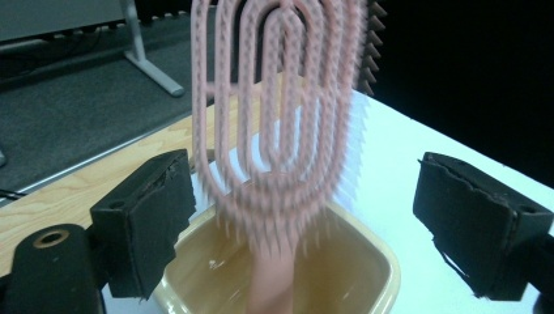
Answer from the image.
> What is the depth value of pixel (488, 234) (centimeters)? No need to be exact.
Somewhere near 7 centimeters.
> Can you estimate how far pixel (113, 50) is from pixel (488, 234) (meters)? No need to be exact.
~2.09 meters
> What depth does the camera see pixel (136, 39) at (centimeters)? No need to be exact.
About 153 centimeters from the camera.
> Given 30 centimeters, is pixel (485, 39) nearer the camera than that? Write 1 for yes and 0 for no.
0
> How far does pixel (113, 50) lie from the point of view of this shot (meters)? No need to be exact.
Approximately 1.73 meters.
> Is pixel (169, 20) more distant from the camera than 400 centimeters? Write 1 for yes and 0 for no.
0
